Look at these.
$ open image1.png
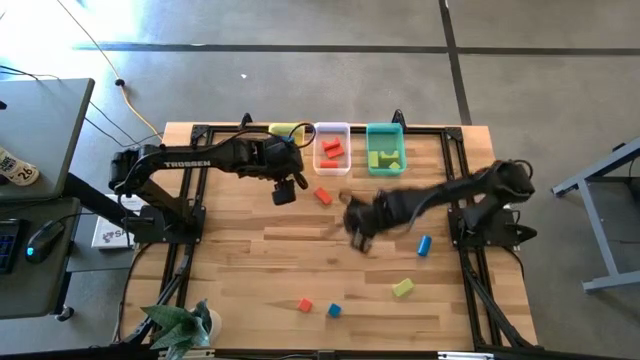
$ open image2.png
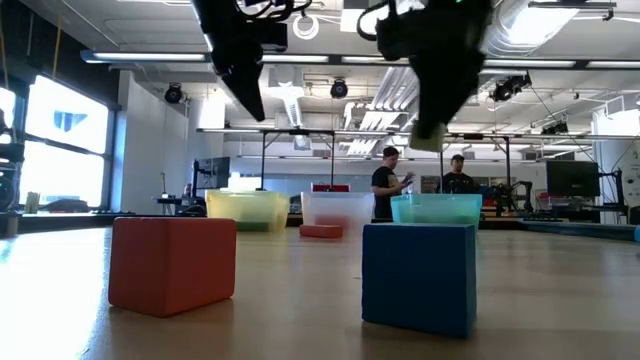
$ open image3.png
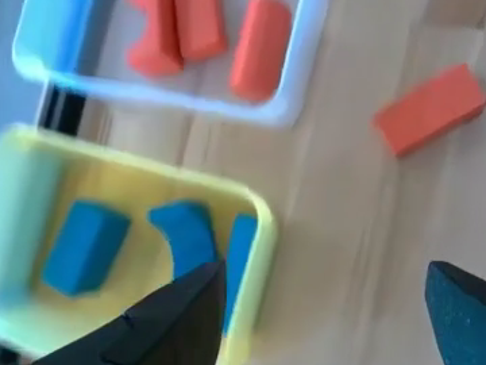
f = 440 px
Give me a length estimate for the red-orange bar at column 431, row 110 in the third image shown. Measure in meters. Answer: 0.061
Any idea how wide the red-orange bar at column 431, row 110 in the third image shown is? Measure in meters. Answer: 0.032
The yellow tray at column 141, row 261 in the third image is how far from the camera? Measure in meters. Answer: 0.310
